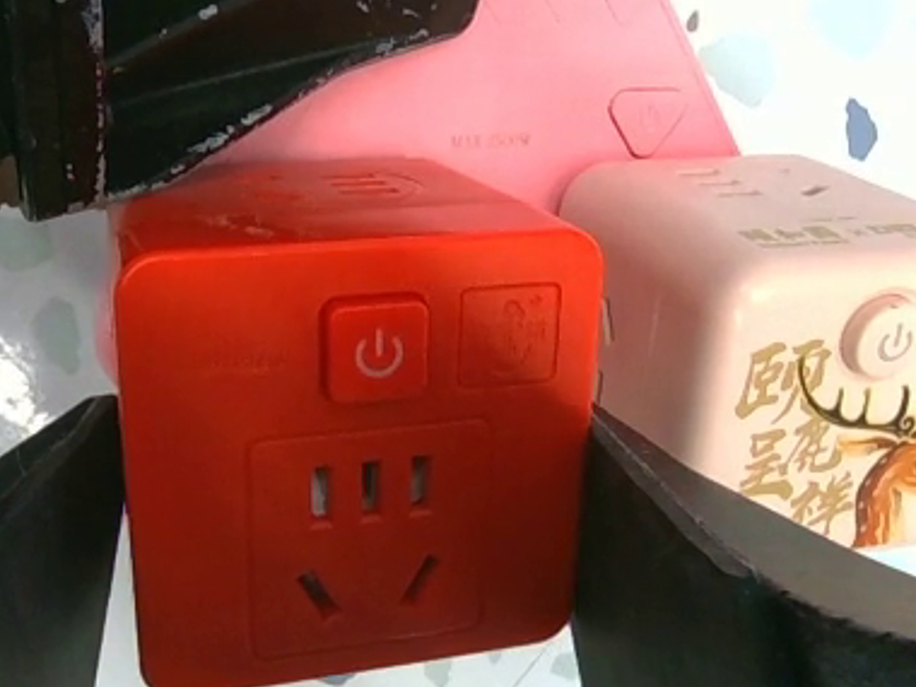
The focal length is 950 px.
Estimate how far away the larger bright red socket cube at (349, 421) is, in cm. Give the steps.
Actual span ≈ 5.7 cm
Edge pixels: (125, 437), (589, 405)
Span in the image = sqrt((589 - 125)^2 + (437 - 405)^2) = 465 px
Distance = focal length * actual span / span in the image = 950 * 5.7 / 465 = 11.6 cm
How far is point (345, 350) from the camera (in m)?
0.108
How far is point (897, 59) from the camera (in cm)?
23.8
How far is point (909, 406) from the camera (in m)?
0.146
